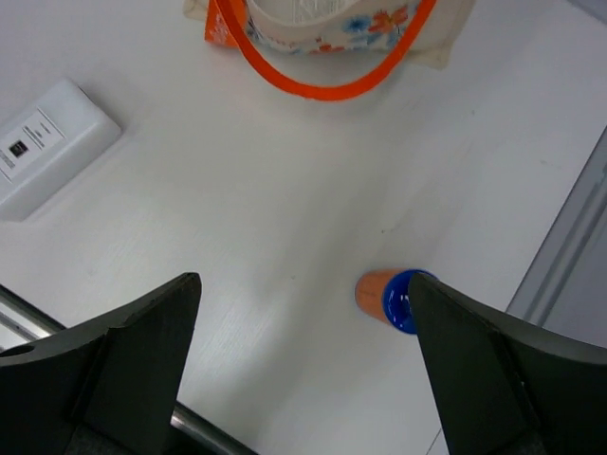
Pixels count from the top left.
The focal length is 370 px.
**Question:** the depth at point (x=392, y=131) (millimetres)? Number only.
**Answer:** 465

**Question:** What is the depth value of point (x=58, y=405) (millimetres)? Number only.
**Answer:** 66

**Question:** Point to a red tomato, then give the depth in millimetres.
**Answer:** not in this picture

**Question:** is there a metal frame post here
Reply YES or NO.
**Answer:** YES

